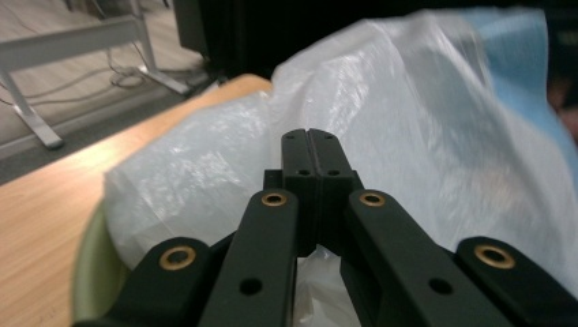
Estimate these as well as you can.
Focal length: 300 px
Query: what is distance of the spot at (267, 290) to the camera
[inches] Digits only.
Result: 2.0
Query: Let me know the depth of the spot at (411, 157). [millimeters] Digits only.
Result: 149
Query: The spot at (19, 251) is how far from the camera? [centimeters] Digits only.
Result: 34.6
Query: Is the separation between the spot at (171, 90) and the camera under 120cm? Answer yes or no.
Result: no
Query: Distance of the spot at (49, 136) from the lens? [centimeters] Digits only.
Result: 142.3
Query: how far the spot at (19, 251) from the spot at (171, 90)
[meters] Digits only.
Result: 1.714
